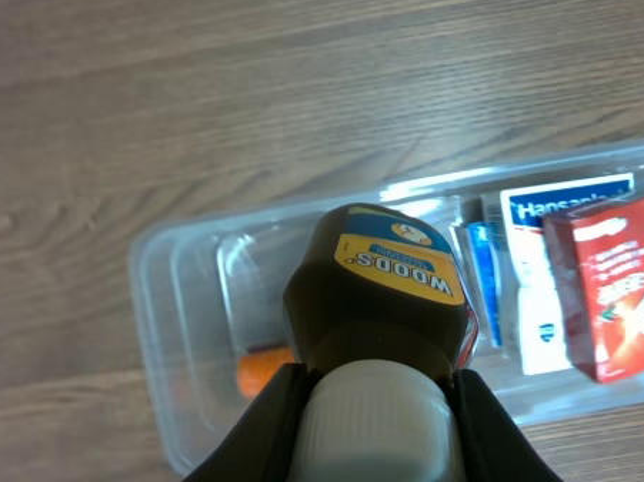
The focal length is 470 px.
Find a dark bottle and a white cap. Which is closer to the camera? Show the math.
Dark bottle: at (376, 298), depth ~ 10.4 cm
White cap: at (379, 425), depth ~ 7.0 cm
Depths: 7.0 < 10.4
Closer to the camera: white cap
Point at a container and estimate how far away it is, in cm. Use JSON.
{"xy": [213, 263], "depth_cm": 32.8}
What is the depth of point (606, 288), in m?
0.23
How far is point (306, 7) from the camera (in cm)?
32.6
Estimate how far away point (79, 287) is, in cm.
32.6
